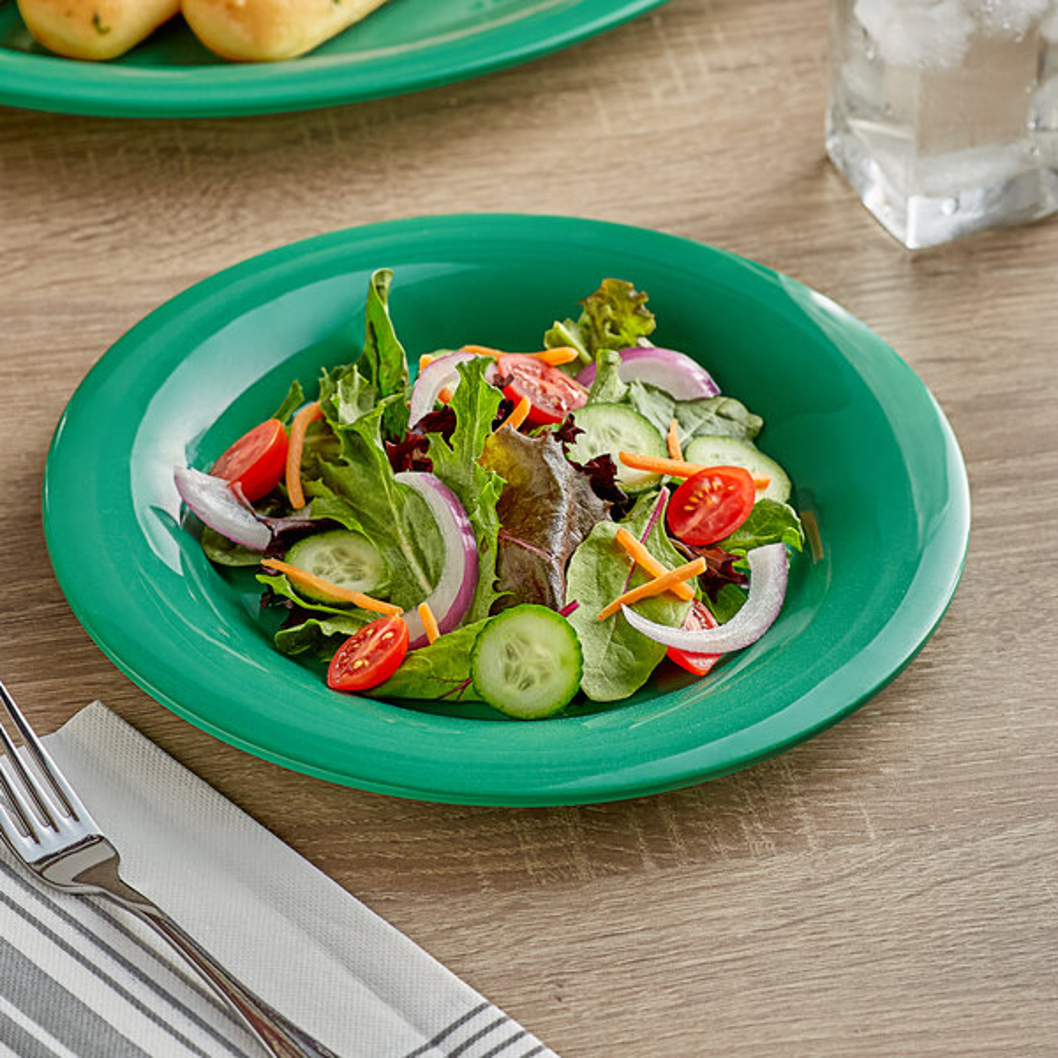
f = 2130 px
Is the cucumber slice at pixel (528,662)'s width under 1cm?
no

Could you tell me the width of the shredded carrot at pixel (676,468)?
0.5cm wide.

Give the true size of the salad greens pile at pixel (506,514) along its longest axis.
About 15.4cm.

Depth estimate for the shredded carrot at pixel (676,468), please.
I'd say 57.0cm.

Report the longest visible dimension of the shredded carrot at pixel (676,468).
Around 4.1cm long.

